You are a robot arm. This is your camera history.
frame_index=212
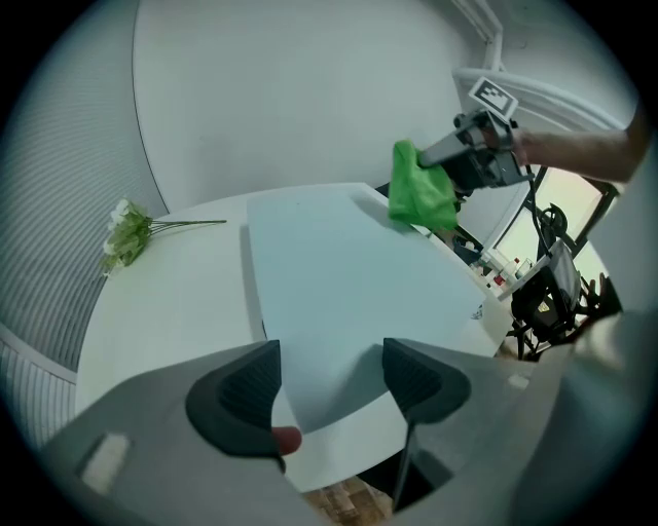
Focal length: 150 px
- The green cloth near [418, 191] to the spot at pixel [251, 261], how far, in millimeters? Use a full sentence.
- The spot at pixel [251, 261] lies at a distance from the green cloth near [418, 191] of about 274 mm.
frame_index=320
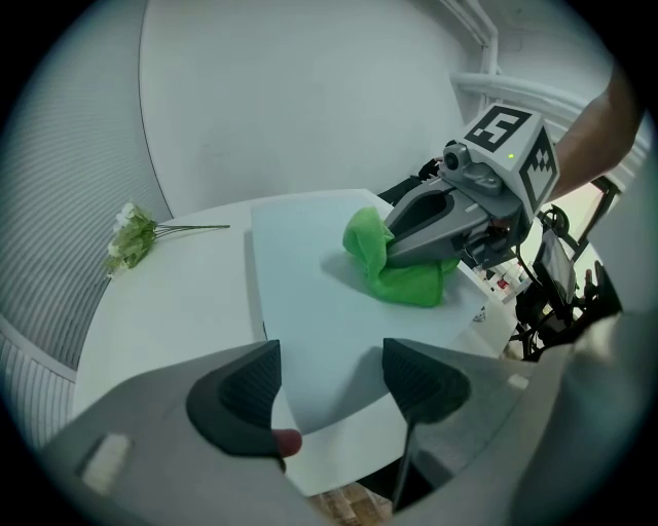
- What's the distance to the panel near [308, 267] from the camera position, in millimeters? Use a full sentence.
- The camera sees the panel near [308, 267] at a depth of 132 mm.
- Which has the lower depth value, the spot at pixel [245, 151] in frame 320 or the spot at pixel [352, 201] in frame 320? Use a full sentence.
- Between the spot at pixel [352, 201] in frame 320 and the spot at pixel [245, 151] in frame 320, the nearer to the camera turns out to be the spot at pixel [352, 201] in frame 320.
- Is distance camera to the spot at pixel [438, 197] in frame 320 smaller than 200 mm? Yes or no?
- Yes.
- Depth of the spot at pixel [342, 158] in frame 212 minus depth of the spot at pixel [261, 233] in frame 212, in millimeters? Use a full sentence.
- Compared with the spot at pixel [261, 233] in frame 212, the spot at pixel [342, 158] in frame 212 is farther from the lens by 1008 mm.
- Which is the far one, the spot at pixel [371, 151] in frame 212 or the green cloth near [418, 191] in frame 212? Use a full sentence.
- Of the spot at pixel [371, 151] in frame 212 and the green cloth near [418, 191] in frame 212, the one sitting further away is the spot at pixel [371, 151] in frame 212.
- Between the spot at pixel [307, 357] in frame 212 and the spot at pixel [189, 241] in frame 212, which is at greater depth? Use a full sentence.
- Looking at the spot at pixel [307, 357] in frame 212 and the spot at pixel [189, 241] in frame 212, the one further back is the spot at pixel [189, 241] in frame 212.
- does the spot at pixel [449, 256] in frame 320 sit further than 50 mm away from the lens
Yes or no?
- Yes.
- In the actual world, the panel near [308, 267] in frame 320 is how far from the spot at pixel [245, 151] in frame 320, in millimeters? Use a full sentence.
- The distance of the panel near [308, 267] in frame 320 from the spot at pixel [245, 151] in frame 320 is about 1203 mm.
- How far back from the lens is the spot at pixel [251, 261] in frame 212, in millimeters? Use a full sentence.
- The distance between the lens and the spot at pixel [251, 261] in frame 212 is 231 mm.
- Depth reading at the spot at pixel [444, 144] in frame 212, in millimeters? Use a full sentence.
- Looking through the camera, the spot at pixel [444, 144] in frame 212 is about 150 mm away.
